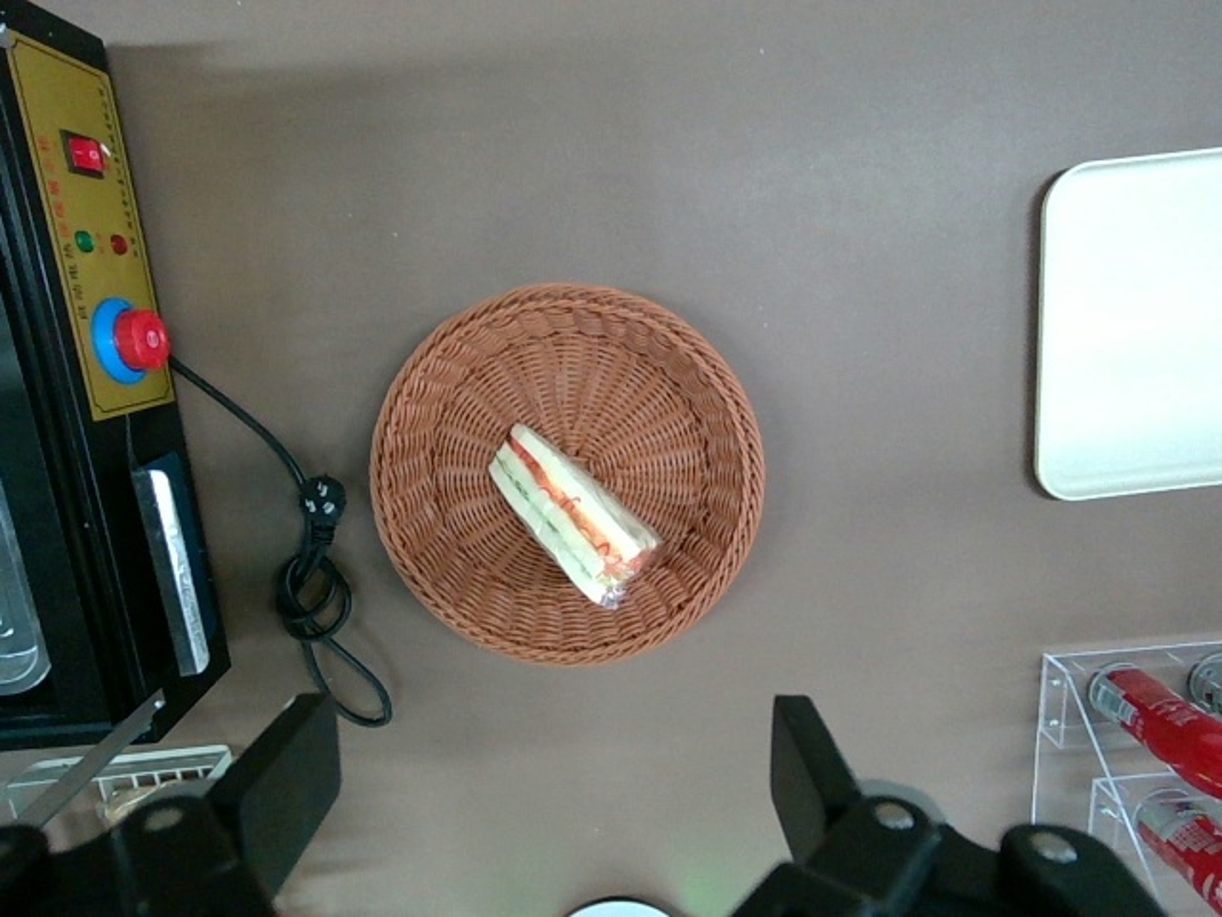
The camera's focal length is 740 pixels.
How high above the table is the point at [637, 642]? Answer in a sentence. Measured up from the table, the point at [637, 642] is at 57 millimeters.
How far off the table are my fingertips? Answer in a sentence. The tool tip's height over the table is 441 millimeters.
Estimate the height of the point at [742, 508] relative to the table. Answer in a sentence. The point at [742, 508] is 55 millimeters above the table.
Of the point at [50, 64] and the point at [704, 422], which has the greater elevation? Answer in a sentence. The one that's higher is the point at [50, 64].
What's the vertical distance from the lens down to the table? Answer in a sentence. The lens's height over the table is 587 millimeters.
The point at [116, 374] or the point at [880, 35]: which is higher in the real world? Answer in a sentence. Of the point at [116, 374] and the point at [880, 35], the point at [116, 374] is higher.
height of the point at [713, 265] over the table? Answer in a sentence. The point at [713, 265] is 0 millimeters above the table.
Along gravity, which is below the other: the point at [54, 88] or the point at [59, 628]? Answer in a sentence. The one that's lower is the point at [54, 88].
